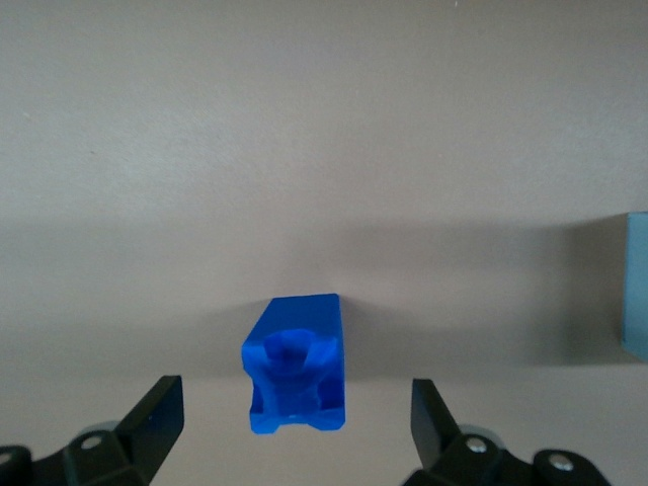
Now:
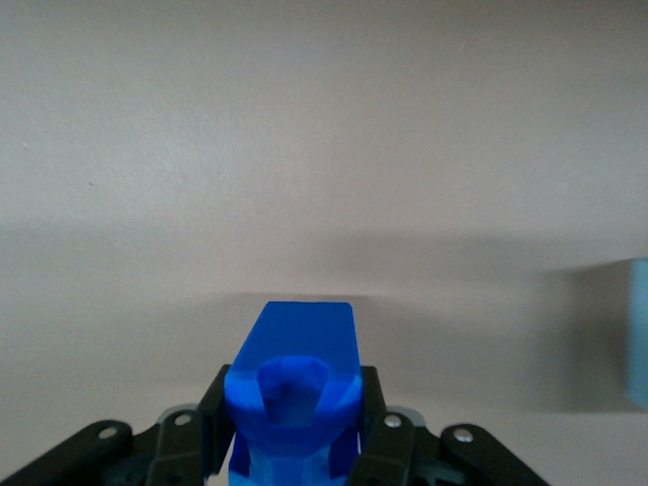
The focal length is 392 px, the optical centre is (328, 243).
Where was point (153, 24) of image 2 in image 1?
out of view
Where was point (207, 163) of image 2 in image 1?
[205, 128]
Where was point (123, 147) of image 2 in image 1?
[122, 114]
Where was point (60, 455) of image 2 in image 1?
on the gripper
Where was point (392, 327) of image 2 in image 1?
[392, 286]
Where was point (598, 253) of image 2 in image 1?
[596, 208]
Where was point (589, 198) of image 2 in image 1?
[586, 153]
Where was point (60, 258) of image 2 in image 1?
[65, 227]
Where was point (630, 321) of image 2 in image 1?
[627, 275]
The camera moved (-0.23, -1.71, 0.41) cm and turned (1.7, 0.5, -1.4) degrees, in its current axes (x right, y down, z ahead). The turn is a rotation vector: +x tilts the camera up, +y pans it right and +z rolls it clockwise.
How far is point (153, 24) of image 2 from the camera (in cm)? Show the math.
Match in image 1: out of view, so can't triangulate
Depth by eye ≈ 23.4 cm
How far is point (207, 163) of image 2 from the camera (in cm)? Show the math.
Match in image 1: (205, 128)
Lens distortion: small
Corrected for the turn = (205, 128) rotated by (-1.7, -0.5, 1.4) degrees = (205, 137)
Parallax in y = 137 − 163 = -26 px
Pixels from centre = 137 − 243 = -106 px
Depth = (focal length × move down − pixels from centre × move ahead) ÷ parallax = (392 × (-1.71) − (-106) × 0.41) ÷ (-26) = (-670.32 − (-43.46)) ÷ (-26) = -626.86 ÷ (-26) = 24.1 cm
